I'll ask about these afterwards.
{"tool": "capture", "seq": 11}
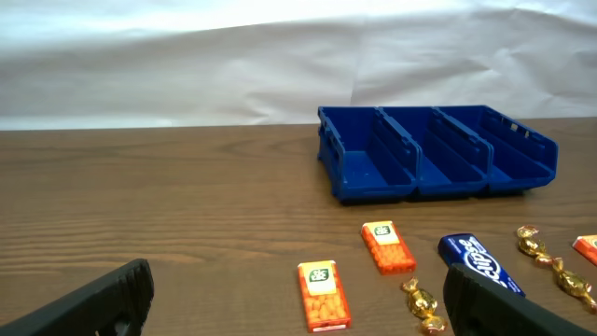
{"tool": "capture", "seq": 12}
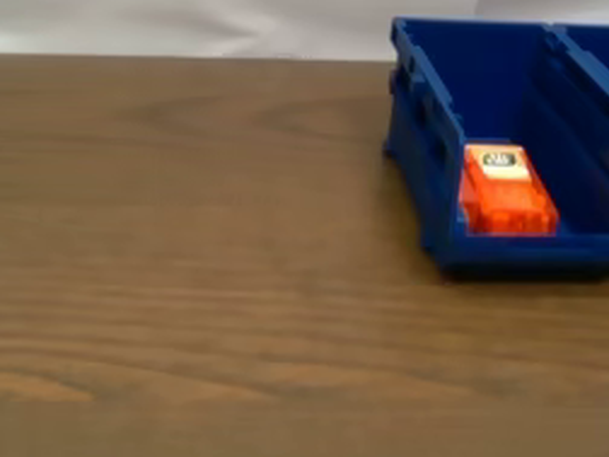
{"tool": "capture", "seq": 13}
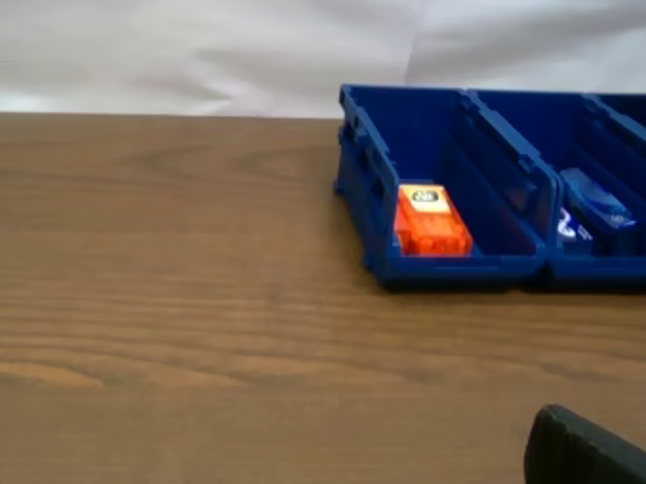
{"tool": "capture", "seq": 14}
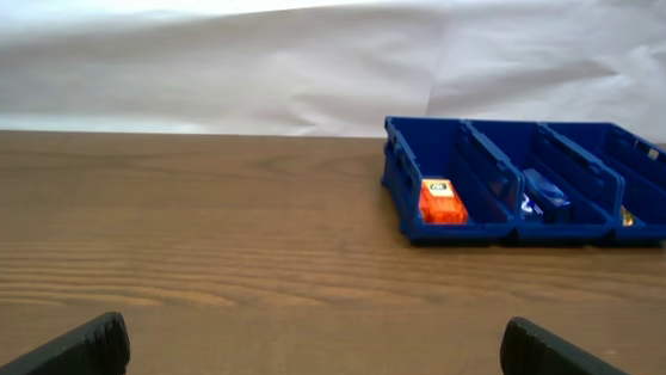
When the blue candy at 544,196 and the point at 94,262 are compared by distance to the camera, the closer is the point at 94,262.
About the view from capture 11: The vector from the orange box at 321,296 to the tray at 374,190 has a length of 16.1 cm.
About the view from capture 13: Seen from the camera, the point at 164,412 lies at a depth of 30.6 cm.
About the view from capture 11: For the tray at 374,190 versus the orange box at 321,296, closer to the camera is the orange box.
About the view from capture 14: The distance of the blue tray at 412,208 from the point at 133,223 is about 29.4 cm.
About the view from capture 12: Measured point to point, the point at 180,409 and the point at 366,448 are 7.6 cm apart.
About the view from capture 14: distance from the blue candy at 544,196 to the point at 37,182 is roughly 59.7 cm
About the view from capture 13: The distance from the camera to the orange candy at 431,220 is 42.0 cm.
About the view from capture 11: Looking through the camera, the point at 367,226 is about 35.3 cm away.
